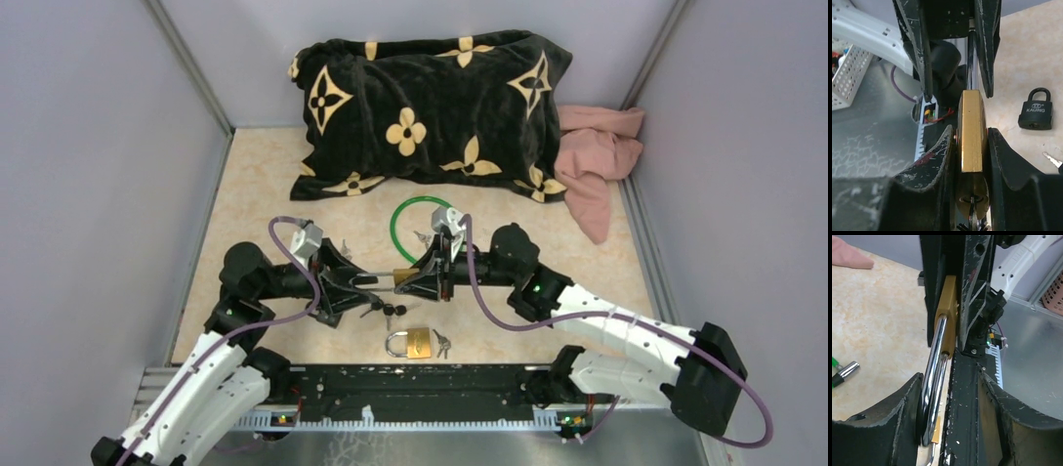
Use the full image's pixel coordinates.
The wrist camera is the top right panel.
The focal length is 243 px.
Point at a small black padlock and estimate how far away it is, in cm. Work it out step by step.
Pixel: (1035, 108)
Edges: (1022, 107), (1052, 109)
Apparent size = sqrt((1052 - 1022)^2 + (109 - 107)^2) = 30 px
True size: about 5.1 cm
Depth = focal length * true size / apparent size = 243 * 5.1 / 30 = 41.3 cm
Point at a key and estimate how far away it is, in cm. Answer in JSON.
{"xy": [972, 203], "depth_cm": 9.9}
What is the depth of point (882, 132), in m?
0.54
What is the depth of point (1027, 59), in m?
0.54
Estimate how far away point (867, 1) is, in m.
0.66
